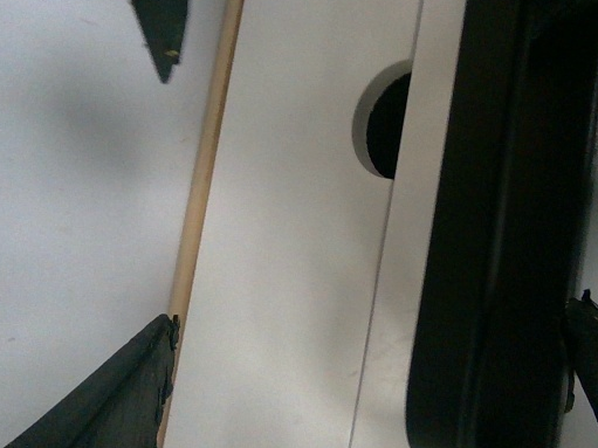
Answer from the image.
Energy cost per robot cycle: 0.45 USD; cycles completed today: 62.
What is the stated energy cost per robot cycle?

0.45 USD

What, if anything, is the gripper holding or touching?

The gripper does not appear to be holding anything, and it is not clear whether it is touching a surface.

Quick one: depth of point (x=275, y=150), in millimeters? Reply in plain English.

About 197 millimeters from the camera.

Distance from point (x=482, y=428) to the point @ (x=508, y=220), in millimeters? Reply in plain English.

Approximately 42 millimeters.

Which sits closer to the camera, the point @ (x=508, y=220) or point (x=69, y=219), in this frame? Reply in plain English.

It's the point @ (x=508, y=220).

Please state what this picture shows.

The picture shows a close, tilted view of a white panel with a round dark hole, beside a long black part on one side and a tan strip and a pale grey surface on the other.

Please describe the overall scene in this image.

A white panel with a round dark opening runs diagonally through the view, with a tan strip along its left edge and a long black part to its right. A pale, slightly shiny grey surface fills the left side. Dark pointed shapes, which may be parts of the gripper, enter from the edges of the image.

